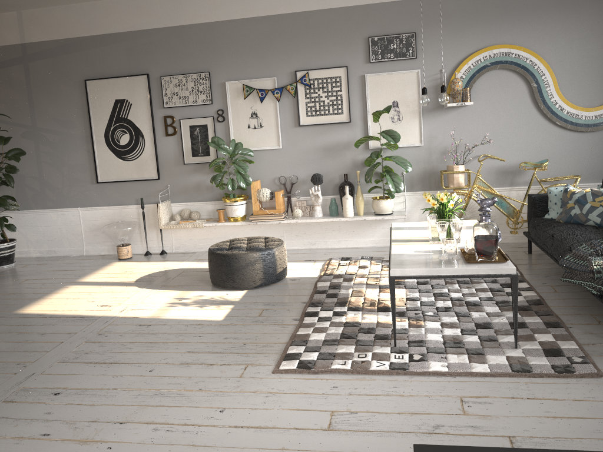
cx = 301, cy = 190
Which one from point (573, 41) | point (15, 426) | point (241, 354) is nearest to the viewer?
point (15, 426)

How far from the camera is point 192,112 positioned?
19.7 ft

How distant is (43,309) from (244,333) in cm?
198

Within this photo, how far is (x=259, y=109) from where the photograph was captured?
19.2 feet

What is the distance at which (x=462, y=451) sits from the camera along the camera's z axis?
1457mm

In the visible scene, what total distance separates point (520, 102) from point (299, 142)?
7.74 feet

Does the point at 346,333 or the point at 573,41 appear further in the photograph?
the point at 573,41

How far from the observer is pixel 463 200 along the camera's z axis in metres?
5.61

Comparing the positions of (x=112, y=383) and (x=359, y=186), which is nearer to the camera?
(x=112, y=383)

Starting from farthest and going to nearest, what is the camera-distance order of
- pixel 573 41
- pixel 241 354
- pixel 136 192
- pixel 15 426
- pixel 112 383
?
pixel 136 192 > pixel 573 41 > pixel 241 354 > pixel 112 383 > pixel 15 426

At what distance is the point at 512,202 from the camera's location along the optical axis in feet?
18.1

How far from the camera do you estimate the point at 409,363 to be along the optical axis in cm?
293

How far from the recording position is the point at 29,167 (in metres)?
6.48

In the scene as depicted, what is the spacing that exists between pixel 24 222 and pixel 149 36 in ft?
9.39

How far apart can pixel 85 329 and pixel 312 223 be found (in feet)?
9.08

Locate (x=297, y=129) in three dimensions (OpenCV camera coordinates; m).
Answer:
(-0.05, -0.68, 5.83)

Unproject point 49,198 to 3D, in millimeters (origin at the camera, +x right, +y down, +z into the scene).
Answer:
(-3141, 102, 6486)

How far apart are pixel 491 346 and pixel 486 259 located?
1.68 ft

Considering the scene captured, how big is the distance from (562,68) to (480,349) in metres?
3.49

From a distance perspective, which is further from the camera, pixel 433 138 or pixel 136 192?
pixel 136 192

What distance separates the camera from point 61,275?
5.56 metres

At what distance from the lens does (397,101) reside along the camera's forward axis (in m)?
5.57

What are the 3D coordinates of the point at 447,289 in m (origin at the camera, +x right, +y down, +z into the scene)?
(1.16, 0.79, 4.15)
